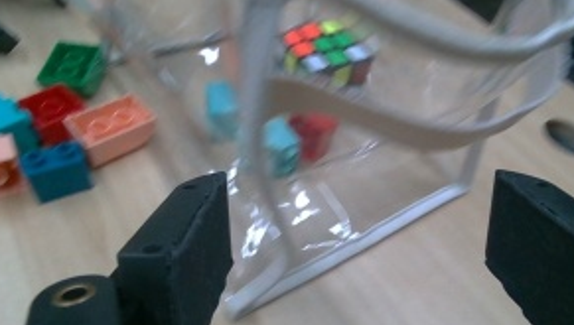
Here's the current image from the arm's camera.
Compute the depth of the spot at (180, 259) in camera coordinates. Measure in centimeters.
Estimated at 6.9 cm.
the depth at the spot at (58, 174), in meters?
Roughly 0.262 m from the viewpoint.
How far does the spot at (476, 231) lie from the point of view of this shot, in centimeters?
The spot at (476, 231) sits about 29.9 cm away.
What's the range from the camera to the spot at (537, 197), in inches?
That's 3.1 in.
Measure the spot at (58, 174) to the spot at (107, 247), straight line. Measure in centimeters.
That's roughly 5.2 cm.
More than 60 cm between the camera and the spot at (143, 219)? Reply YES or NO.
NO
